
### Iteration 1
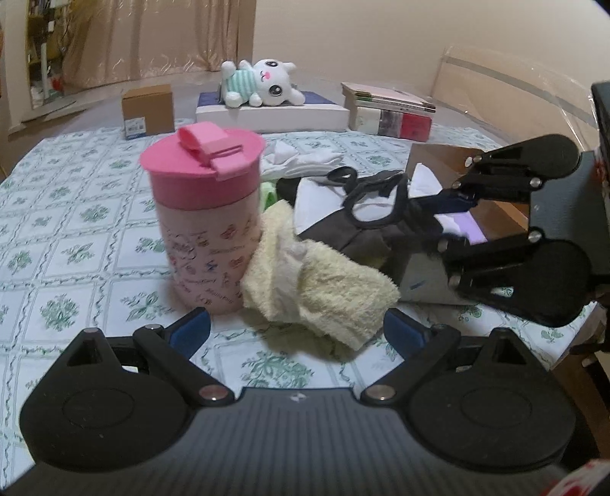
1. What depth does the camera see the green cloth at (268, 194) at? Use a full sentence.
In this image, the depth of the green cloth at (268, 194) is roughly 31.7 cm.
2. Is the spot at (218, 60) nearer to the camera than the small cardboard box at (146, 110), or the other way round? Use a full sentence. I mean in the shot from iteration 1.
Comparing the small cardboard box at (146, 110) and the spot at (218, 60), the smaller distance from the camera belongs to the small cardboard box at (146, 110).
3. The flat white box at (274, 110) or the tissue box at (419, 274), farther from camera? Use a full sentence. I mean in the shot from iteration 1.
Between the flat white box at (274, 110) and the tissue box at (419, 274), the greater distance from the camera belongs to the flat white box.

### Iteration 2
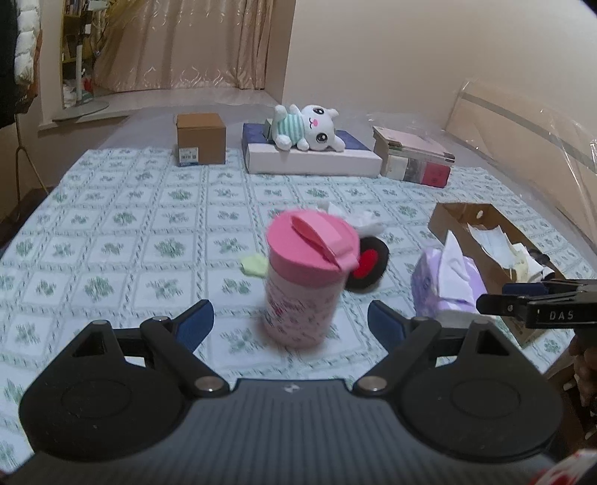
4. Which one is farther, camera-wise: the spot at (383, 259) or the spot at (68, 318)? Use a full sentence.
Given the spot at (383, 259) and the spot at (68, 318), the farther one from the lens is the spot at (383, 259).
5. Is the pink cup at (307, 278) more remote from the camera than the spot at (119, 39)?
No
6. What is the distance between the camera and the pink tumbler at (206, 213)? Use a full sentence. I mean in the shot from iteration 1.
From the lens, the pink tumbler at (206, 213) is about 17.8 cm away.
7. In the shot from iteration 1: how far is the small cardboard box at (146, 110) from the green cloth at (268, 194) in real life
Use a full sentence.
A string stretched from the green cloth at (268, 194) to the small cardboard box at (146, 110) would measure 44.8 cm.

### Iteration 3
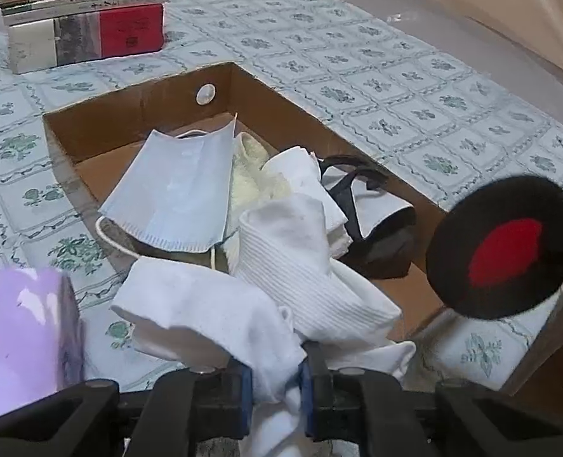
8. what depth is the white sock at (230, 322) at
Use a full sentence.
The distance between the lens and the white sock at (230, 322) is 13.3 cm.
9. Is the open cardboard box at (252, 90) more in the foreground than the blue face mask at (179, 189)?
No
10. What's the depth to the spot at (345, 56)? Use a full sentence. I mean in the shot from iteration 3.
Seen from the camera, the spot at (345, 56) lies at a depth of 74.5 cm.
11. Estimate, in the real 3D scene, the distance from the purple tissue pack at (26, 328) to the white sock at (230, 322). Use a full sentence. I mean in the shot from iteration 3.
The segment joining the purple tissue pack at (26, 328) and the white sock at (230, 322) has a length of 15.6 cm.
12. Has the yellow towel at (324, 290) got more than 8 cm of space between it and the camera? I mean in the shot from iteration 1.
Yes
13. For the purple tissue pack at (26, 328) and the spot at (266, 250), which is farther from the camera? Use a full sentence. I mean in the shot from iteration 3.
Of the two, the purple tissue pack at (26, 328) and the spot at (266, 250), the farther is the purple tissue pack at (26, 328).
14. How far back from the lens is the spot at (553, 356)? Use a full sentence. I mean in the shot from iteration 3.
The spot at (553, 356) is at a depth of 103.0 cm.
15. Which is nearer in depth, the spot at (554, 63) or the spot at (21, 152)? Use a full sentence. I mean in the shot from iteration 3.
Of the spot at (554, 63) and the spot at (21, 152), the one in front from the camera's view is the spot at (21, 152).
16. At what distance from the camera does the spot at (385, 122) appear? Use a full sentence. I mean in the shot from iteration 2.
The distance from the camera to the spot at (385, 122) is 145.9 cm.
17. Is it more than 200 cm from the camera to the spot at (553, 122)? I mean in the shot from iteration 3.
No
